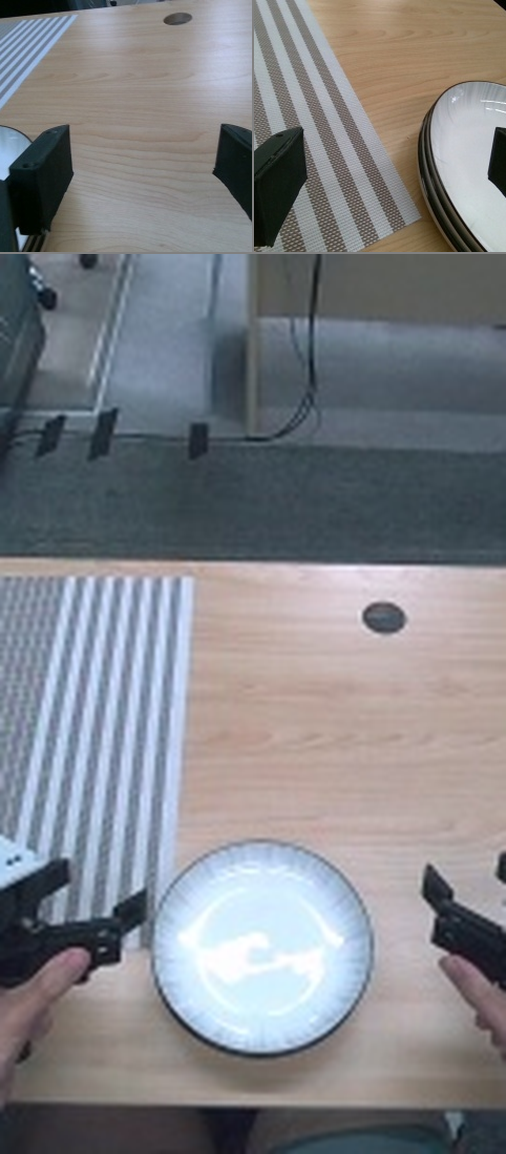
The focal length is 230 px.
**Question:** Which of the plate @ <480, 137> and the spot at <432, 157> is the camera farther from?
**Answer:** plate @ <480, 137>

**Question:** Camera distance of the spot at <339, 99> in millimetres?
**Answer:** 214

**Question:** For the spot at <466, 140> and the spot at <421, 80>, whose distance to the camera is larger?
**Answer:** spot at <421, 80>

